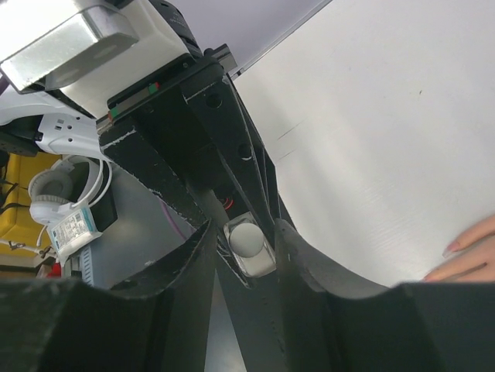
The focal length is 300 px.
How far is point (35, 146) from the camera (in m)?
0.418
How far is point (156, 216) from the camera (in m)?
0.664
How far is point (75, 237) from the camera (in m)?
0.704
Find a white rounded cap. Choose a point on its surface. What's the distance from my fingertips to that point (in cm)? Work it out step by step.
Where the fingertips would meet: pixel (245, 225), depth: about 14.9 cm
White rounded cap: pixel (246, 239), depth: about 17.3 cm
Forward = object depth - fingertip depth = 17.3 - 14.9 = 2.4 cm
Right of the fingertips: about 0.0 cm
Down from the fingertips: about 1.1 cm
Total distance = sqrt(forward^2 + right^2 + down^2) = sqrt(2.4^2 + 0.0^2 + 1.1^2) = 2.6 cm
